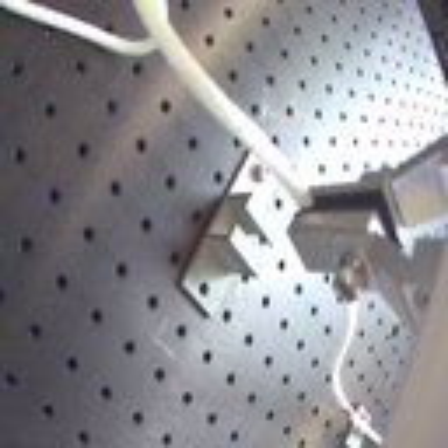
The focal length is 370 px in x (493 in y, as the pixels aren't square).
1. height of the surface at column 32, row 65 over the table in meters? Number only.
0.00
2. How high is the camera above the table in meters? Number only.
0.20
